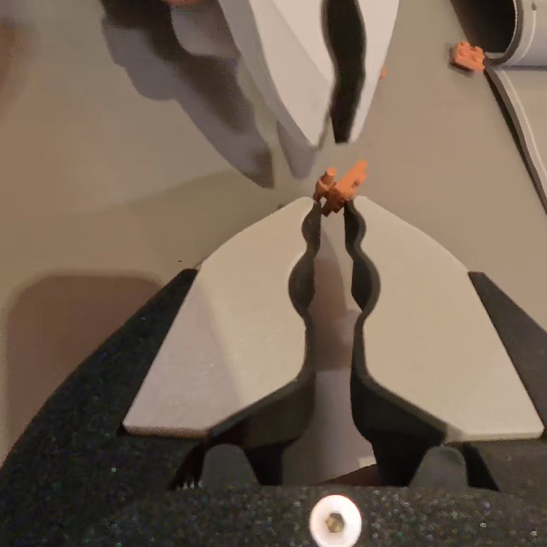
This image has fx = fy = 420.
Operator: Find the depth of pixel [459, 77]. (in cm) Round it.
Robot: 21 centimeters
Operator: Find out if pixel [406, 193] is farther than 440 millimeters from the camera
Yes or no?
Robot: No
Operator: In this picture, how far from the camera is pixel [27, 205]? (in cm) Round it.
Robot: 16 centimeters
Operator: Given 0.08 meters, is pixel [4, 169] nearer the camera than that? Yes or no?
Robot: No
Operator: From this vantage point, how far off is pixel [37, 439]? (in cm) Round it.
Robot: 7 centimeters
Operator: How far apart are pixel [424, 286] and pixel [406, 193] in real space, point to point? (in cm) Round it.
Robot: 11 centimeters
